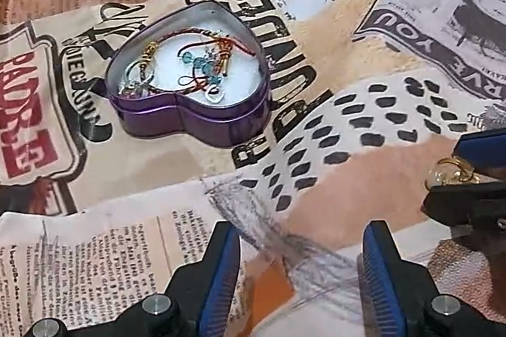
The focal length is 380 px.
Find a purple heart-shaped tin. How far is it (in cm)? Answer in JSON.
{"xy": [193, 81], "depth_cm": 22.3}
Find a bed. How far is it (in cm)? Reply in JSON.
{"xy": [488, 35], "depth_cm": 27.8}
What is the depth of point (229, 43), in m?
0.243
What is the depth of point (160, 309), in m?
0.075
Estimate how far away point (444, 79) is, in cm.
21.5
